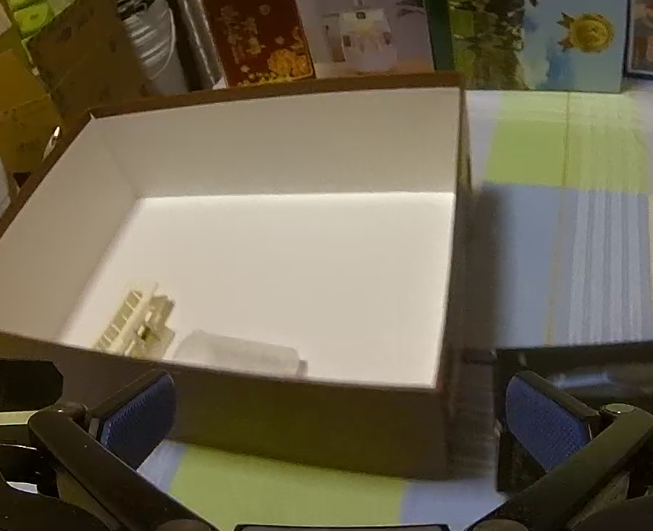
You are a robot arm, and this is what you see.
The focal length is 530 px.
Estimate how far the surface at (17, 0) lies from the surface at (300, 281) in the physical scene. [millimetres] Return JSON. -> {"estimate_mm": 1271}
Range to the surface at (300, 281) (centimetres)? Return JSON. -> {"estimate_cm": 41.5}
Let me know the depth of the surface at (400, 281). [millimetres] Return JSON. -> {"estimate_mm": 393}
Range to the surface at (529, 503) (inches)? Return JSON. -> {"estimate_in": 2.5}
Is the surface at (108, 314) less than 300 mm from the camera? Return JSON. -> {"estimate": false}
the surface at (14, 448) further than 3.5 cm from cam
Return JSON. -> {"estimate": true}
